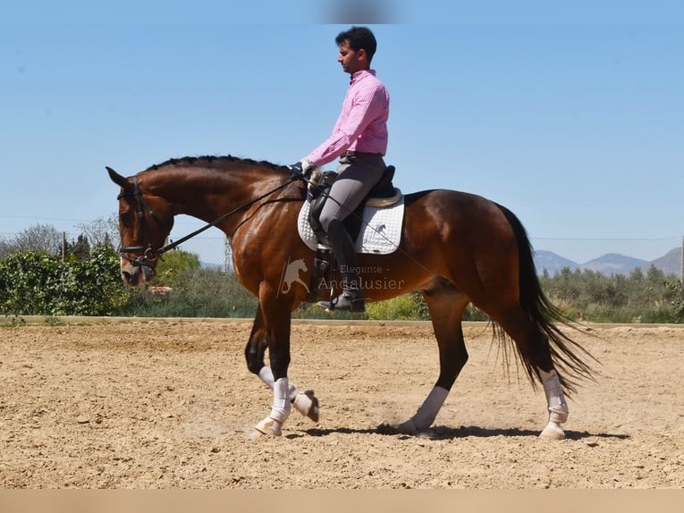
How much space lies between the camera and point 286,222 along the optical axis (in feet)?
22.0

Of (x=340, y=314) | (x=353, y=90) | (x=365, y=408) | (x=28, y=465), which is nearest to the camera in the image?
(x=28, y=465)

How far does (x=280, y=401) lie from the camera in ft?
21.5

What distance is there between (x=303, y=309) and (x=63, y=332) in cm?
506

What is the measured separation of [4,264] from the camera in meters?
16.2

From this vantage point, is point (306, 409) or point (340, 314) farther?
point (340, 314)

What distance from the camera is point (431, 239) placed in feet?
21.6

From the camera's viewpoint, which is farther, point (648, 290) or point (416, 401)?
point (648, 290)

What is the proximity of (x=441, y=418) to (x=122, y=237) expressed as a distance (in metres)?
3.47

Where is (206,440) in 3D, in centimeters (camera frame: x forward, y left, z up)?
(615, 107, -145)

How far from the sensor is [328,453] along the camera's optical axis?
18.6ft

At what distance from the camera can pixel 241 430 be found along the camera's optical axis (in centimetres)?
677

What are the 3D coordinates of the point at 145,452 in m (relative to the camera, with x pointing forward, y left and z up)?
(5.60, 1.42, -1.41)

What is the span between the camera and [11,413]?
7.09m

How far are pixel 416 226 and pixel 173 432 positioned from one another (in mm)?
2673

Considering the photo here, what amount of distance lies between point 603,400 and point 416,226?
340cm

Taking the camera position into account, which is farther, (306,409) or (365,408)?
(365,408)

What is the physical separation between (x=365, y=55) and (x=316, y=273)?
1906mm

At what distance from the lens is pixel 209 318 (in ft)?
49.9

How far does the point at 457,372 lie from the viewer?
704cm

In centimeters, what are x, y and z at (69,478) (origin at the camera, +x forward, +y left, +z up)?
(491, 172, -140)

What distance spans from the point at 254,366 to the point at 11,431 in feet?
6.79

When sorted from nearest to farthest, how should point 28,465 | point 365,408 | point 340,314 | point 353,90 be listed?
1. point 28,465
2. point 353,90
3. point 365,408
4. point 340,314
